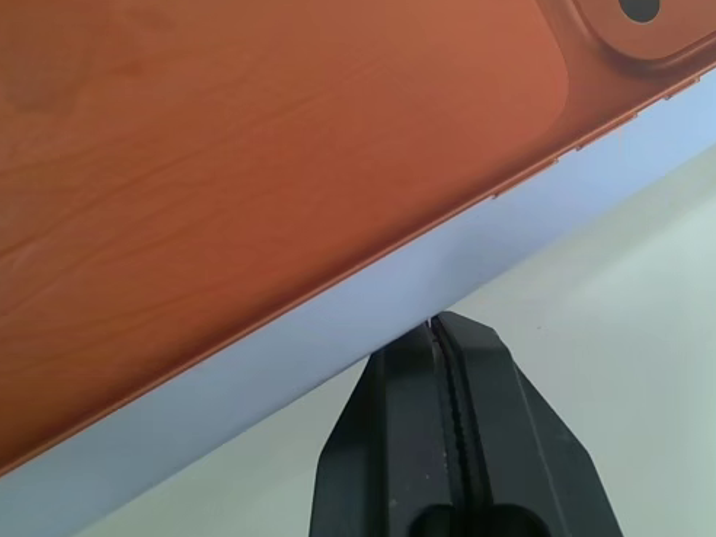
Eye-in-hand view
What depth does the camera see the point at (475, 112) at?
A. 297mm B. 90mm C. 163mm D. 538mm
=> B.
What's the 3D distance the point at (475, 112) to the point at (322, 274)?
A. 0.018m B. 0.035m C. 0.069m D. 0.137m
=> B.
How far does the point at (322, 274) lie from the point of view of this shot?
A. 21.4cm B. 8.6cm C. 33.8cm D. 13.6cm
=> B.
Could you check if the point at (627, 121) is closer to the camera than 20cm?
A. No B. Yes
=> B.
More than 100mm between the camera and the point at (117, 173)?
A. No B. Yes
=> A.
